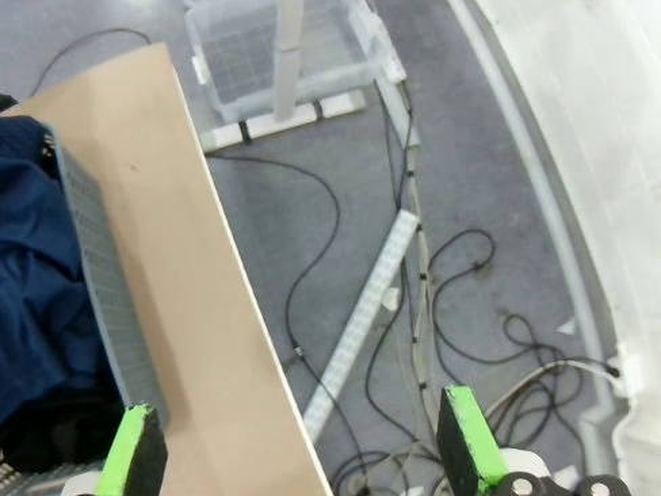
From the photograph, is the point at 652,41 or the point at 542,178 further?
the point at 542,178

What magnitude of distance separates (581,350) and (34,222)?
1.517 m

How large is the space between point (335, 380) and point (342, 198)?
513 millimetres

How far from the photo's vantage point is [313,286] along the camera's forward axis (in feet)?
4.473

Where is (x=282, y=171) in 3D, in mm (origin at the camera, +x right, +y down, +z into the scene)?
(-138, -221, 1402)

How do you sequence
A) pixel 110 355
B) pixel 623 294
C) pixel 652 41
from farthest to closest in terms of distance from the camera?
1. pixel 623 294
2. pixel 652 41
3. pixel 110 355

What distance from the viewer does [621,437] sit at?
1231 mm

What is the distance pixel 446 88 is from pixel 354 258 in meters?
0.630

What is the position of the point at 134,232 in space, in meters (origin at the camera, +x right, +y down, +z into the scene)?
(-0.198, -0.018, 0.472)

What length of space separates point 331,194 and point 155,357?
1000mm

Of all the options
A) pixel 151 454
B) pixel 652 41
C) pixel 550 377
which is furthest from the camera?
pixel 550 377

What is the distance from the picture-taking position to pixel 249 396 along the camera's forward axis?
458 millimetres

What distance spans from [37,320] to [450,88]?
1.437 metres

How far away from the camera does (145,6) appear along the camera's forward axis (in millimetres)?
1442

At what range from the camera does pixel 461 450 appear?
0.361 ft

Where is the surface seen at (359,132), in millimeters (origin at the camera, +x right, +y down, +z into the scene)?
(87, -346, 1442)

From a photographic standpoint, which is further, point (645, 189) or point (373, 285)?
point (373, 285)

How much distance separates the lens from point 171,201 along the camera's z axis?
48.0 cm

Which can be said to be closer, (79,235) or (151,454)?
(151,454)

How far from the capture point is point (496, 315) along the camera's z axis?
54.94 inches

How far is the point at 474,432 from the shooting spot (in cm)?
10.8

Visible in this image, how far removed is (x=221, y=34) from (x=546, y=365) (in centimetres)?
141.7

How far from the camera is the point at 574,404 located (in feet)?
4.491
